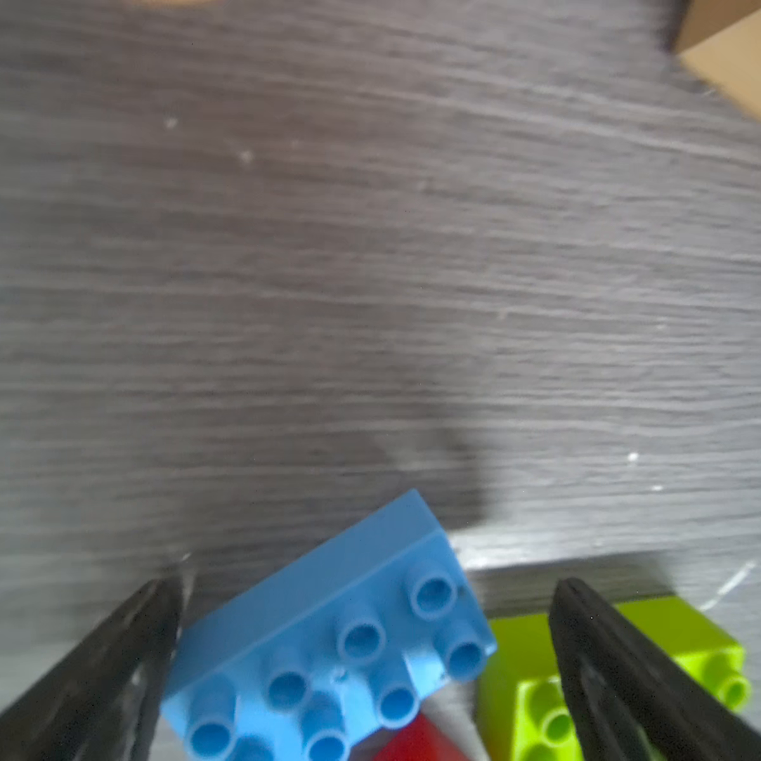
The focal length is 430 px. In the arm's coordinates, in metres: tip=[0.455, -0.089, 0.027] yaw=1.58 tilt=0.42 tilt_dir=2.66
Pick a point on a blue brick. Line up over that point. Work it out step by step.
Blue brick: at (329, 659)
Going straight down, the gripper lands at: (356, 605)
Offset right in the image ~ -0.007 m
Offset up in the image ~ -0.003 m
Image right, in the arm's axes = (cos(yaw), sin(yaw)) = (cos(1.58), sin(1.58)) = (-0.009, 1.000)
Image up, in the arm's axes = (-sin(yaw), cos(yaw)) = (-1.000, -0.009)
Move = offset right * image right + offset up * image up = -0.007 * (-0.009, 1.000) + (-0.003) * (-1.000, -0.009) = (0.003, -0.007) m
Target = tip + move = (0.455, -0.089) + (0.003, -0.007) = (0.458, -0.096) m
Length of the move = sqrt(0.003**2 + (-0.007)**2) = 0.008 m
Lined up before the move (within 0.02 m)? 0.008 < 0.02, so yes
